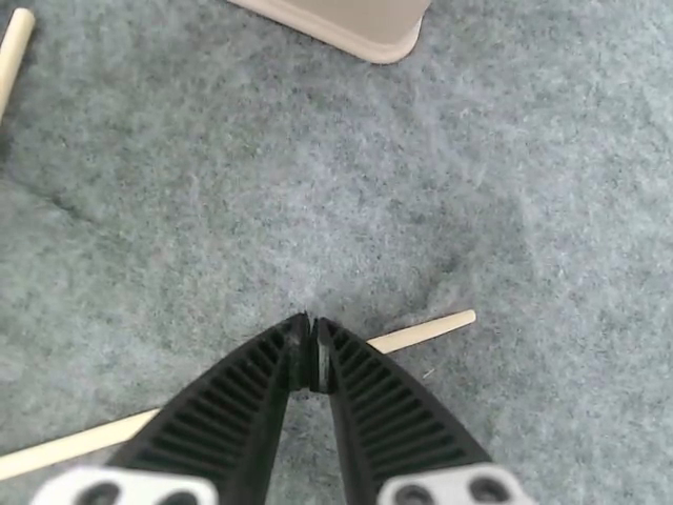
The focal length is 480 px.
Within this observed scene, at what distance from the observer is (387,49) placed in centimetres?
17.5

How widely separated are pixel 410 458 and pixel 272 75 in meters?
0.133

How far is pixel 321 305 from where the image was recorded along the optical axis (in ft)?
0.511

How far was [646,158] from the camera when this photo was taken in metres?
0.203

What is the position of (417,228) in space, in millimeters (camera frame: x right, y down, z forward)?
(31, -7, 170)

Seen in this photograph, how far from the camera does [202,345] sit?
144 millimetres

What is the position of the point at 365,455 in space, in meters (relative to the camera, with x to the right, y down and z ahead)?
(0.006, 0.036, 0.084)

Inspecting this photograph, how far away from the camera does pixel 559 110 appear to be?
196mm

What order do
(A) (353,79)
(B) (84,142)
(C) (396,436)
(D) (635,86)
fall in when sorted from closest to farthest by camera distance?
(C) (396,436) < (B) (84,142) < (A) (353,79) < (D) (635,86)

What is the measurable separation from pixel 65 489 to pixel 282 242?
9.6cm

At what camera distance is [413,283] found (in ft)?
0.542

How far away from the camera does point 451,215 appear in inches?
6.86

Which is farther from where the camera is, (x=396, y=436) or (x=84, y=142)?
(x=84, y=142)

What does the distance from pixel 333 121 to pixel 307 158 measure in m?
0.018

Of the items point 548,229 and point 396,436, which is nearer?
point 396,436

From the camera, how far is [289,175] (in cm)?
16.2

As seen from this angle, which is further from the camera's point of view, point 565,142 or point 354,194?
point 565,142

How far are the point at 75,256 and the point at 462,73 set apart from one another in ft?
0.499

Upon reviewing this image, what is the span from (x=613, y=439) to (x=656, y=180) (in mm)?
108

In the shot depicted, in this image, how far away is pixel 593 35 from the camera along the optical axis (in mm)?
210

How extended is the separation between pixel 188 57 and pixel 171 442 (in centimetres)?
12.6

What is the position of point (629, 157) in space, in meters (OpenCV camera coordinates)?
(0.124, -0.038, 0.201)

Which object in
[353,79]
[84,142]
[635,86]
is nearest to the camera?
[84,142]
